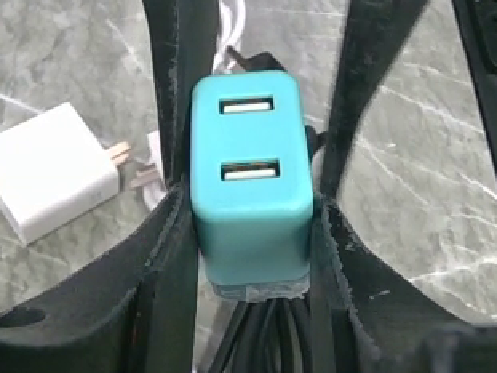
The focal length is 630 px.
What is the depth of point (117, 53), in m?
0.404
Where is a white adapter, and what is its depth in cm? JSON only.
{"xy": [48, 172], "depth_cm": 31.7}
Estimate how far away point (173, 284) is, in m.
0.097
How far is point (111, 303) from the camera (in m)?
0.082
